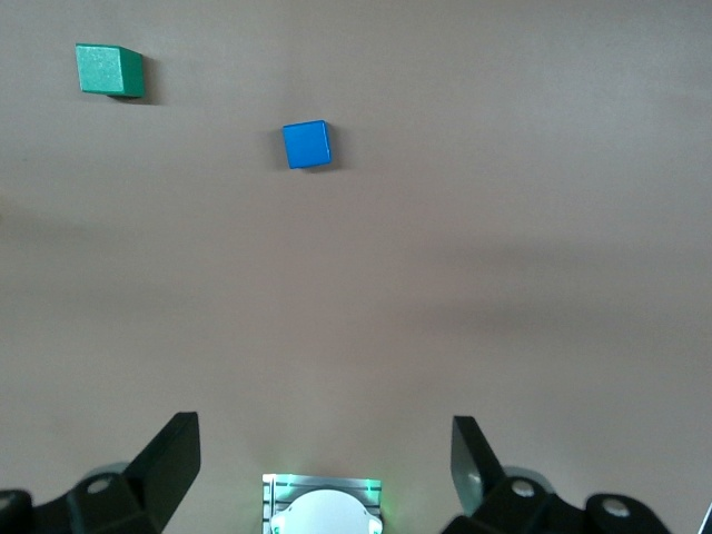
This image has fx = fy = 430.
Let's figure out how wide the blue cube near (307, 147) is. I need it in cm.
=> It measures about 5.1 cm.
